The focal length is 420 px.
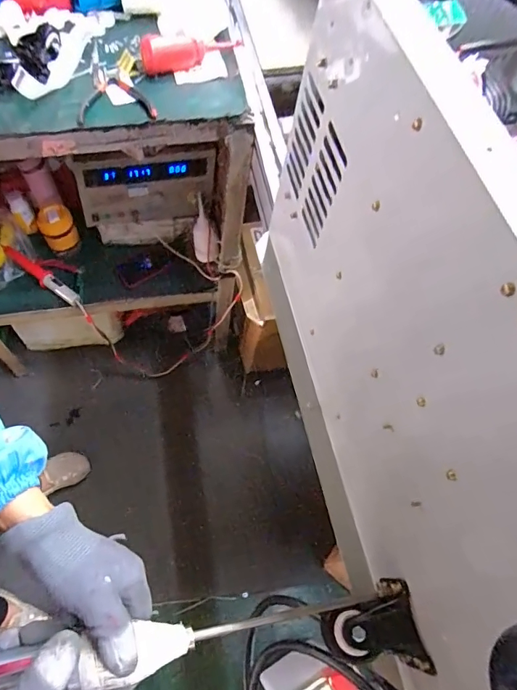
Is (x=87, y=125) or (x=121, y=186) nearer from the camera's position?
(x=87, y=125)

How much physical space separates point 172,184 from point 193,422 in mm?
636

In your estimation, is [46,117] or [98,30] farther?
[98,30]

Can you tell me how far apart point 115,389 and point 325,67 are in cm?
104.3

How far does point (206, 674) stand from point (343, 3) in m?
1.288

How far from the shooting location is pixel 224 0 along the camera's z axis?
2.949 ft

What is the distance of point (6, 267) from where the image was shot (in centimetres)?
100.3

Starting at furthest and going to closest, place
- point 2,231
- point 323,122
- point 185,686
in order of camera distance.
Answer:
point 2,231, point 185,686, point 323,122

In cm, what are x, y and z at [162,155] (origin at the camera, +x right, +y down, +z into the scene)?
(-23.7, -41.0, 96.8)

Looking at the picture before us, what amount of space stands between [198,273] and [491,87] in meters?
0.769

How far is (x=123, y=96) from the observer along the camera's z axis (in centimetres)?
69.8

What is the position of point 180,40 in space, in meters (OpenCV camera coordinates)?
(-0.148, -0.492, 0.747)

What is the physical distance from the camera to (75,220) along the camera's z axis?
3.407ft

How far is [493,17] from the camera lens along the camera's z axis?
43.9 centimetres

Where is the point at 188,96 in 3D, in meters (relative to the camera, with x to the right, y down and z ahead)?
(-0.134, -0.401, 0.740)

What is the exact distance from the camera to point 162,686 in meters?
0.962

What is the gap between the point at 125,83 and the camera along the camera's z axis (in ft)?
2.357

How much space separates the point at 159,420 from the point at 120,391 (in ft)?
0.521

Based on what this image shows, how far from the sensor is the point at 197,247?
1.109 m

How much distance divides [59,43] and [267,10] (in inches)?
16.36

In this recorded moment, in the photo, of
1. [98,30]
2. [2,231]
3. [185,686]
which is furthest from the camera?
[2,231]

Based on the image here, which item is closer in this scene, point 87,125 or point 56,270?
point 87,125

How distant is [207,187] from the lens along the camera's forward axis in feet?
3.479
